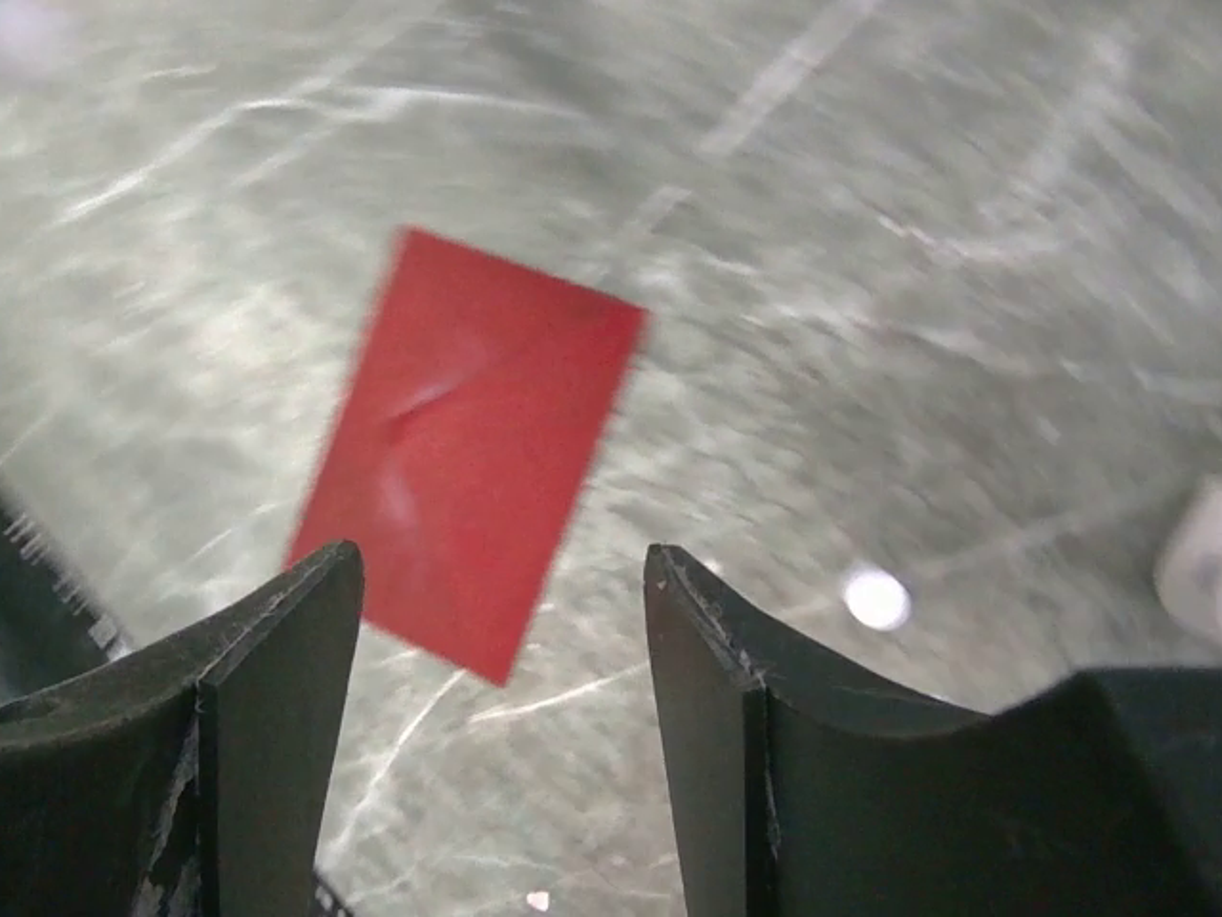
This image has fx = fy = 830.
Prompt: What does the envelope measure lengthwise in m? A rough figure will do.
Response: 0.16 m

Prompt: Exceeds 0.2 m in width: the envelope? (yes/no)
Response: no

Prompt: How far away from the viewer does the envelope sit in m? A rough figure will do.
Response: 0.34 m

